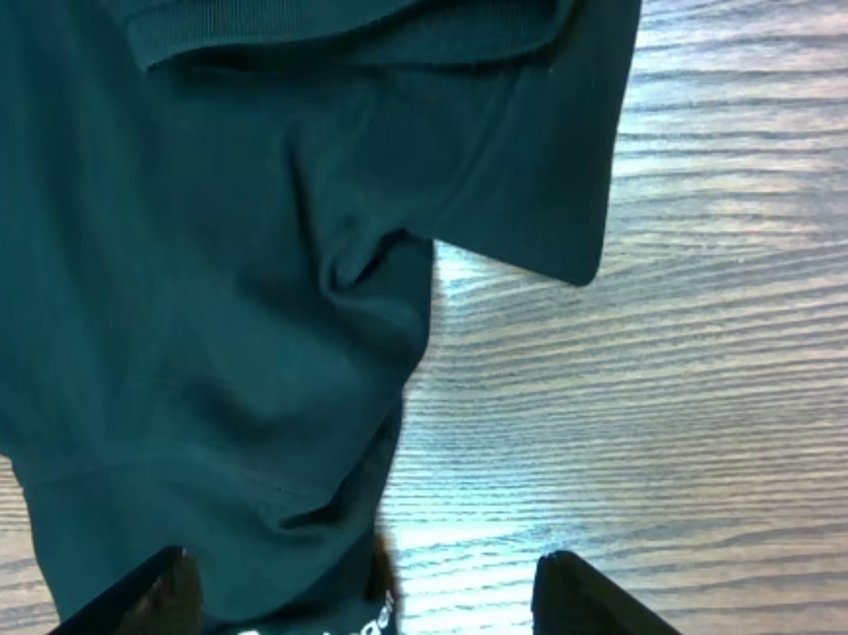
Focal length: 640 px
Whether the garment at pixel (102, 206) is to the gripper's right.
nope
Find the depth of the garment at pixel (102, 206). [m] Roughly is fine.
approximately 0.22 meters
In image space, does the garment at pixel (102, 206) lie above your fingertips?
yep
